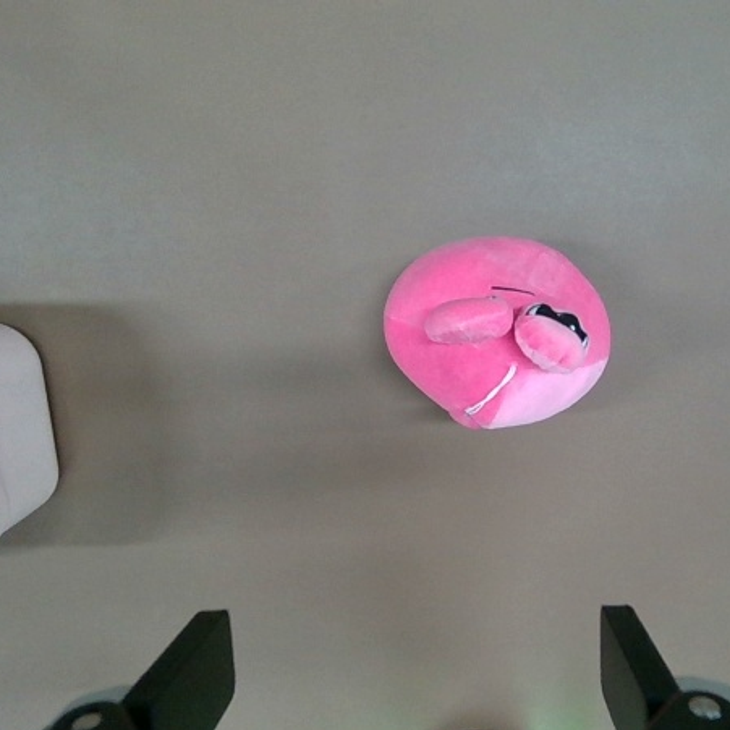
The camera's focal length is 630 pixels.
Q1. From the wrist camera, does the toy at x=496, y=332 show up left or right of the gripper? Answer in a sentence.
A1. The toy at x=496, y=332 lies to the gripper's right.

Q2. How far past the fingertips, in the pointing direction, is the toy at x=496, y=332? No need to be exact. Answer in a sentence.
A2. Projected onto the approach axis, the distance from the fingertips to the toy at x=496, y=332 comes to 0.27 m.

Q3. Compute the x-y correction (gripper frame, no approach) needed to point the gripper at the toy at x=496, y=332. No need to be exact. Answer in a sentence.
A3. The alignment correction needed for the toy at x=496, y=332 in the gripper's own frame is 0.04 m right and 0.07 m up.

